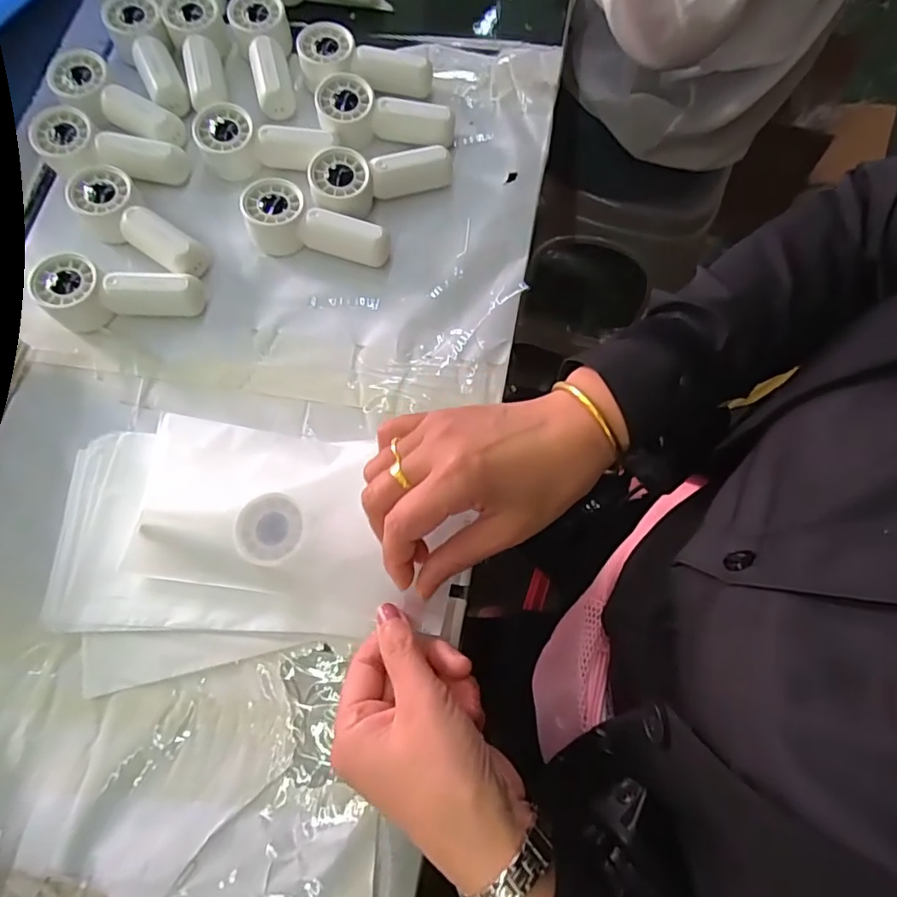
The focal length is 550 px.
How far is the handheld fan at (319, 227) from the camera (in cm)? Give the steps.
Opposite edges: (241, 195), (383, 266)
Physical span ≈ 12.1 cm
Span in the image = √((383 - 241)² + (266 - 195)²) = 159 px
Distance from the camera = focal length × physical span / span in the image = 550 × 12.1 / 159 = 41.9 cm
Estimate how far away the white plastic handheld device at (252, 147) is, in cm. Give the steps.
Opposite edges: (192, 123), (312, 159)
Physical span ≈ 10.0 cm
Span in the image = √((312 - 192)² + (159 - 123)²) = 125 px
Distance from the camera = focal length × physical span / span in the image = 550 × 10.0 / 125 = 44.0 cm
